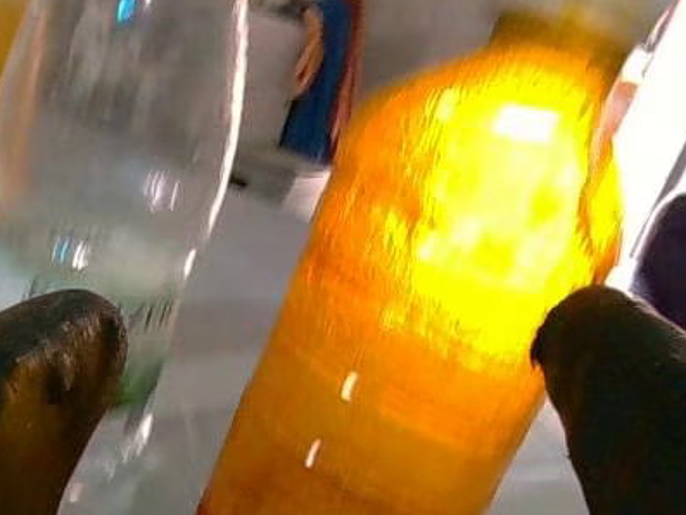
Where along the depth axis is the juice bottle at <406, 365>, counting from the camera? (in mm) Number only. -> 116
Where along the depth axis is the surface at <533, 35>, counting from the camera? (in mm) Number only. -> 114
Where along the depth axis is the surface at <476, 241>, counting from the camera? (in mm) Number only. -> 111
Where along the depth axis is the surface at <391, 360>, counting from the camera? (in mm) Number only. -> 116
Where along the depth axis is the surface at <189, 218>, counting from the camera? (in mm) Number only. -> 172
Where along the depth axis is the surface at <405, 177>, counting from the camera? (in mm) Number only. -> 114
